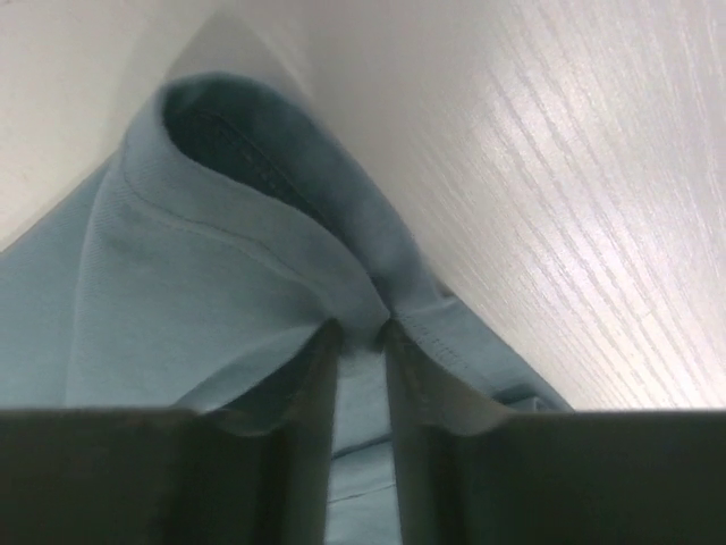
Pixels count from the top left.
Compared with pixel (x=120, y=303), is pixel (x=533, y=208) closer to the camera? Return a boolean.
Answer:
true
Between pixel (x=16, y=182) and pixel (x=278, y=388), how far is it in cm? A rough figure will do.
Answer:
11 centimetres
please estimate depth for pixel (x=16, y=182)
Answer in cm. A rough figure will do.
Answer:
13 centimetres
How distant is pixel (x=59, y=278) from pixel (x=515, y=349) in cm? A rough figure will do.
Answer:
16 centimetres
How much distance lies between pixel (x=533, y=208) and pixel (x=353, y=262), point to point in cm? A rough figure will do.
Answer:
5 centimetres
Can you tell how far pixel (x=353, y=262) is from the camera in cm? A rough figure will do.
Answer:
13 centimetres
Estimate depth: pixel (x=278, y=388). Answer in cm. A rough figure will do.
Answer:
9 centimetres
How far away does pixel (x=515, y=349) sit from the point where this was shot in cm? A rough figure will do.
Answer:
15 centimetres
